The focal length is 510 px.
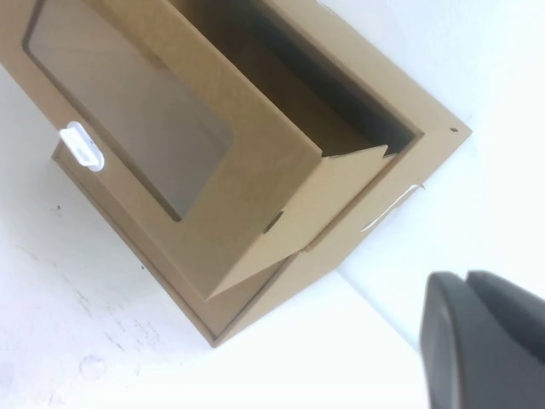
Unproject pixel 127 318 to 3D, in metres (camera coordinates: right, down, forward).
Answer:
(-0.128, 0.100, 0.478)

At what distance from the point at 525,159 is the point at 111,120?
506 mm

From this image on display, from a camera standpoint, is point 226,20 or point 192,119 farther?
point 226,20

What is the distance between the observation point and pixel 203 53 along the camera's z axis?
0.946 feet

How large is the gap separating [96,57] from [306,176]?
0.560 feet

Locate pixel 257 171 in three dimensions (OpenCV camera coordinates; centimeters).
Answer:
(-0.5, -2.2, 28.8)

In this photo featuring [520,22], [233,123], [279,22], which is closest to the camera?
[233,123]

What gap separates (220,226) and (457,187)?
0.458 meters

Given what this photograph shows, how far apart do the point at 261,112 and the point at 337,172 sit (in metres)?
0.062

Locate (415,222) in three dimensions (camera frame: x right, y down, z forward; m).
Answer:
(0.206, 0.017, 0.711)

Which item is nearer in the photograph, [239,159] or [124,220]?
[239,159]

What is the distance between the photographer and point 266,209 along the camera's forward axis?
11.52 inches

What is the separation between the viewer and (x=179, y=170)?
326mm

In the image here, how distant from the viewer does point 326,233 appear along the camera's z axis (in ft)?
1.457

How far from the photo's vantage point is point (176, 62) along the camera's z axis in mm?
299

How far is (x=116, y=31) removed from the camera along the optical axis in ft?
1.082

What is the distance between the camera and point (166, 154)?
328mm

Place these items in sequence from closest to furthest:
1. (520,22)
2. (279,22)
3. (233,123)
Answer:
(233,123) → (279,22) → (520,22)

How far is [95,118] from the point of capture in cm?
35.2

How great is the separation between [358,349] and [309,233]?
1.135 feet

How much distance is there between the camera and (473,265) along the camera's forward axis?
26.79 inches

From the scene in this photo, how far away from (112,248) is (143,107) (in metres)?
0.247

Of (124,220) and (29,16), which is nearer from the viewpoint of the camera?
(29,16)
